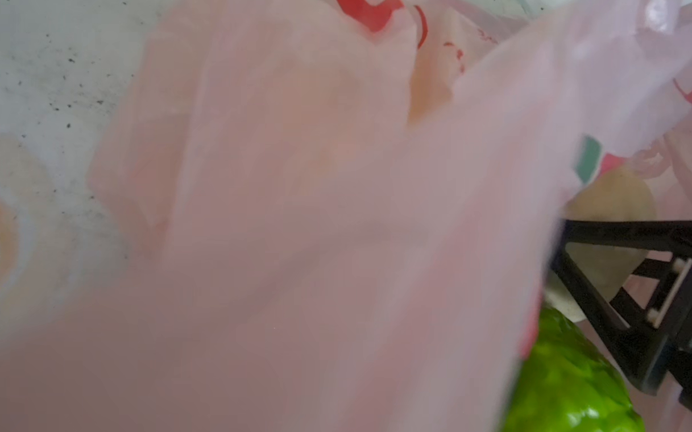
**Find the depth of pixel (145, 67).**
156 mm

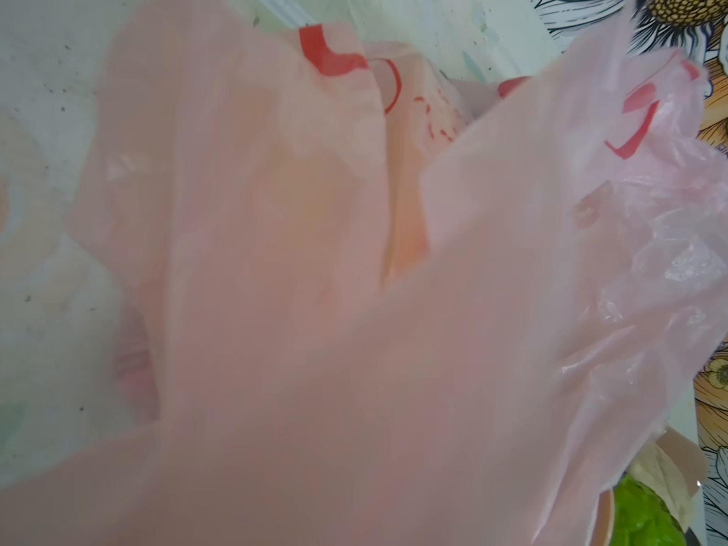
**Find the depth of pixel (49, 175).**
107 mm

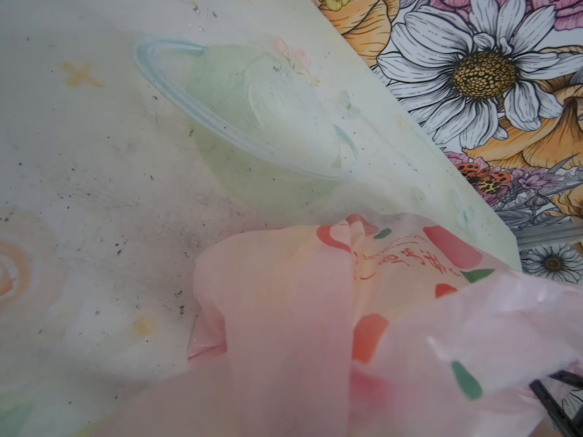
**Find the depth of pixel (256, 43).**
301 mm

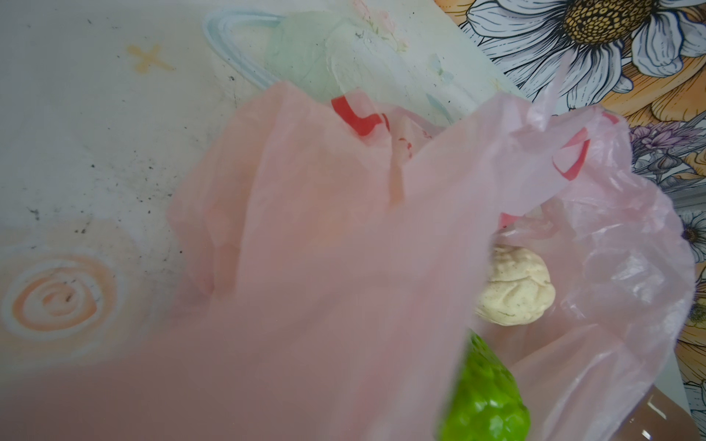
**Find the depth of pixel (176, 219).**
138 mm

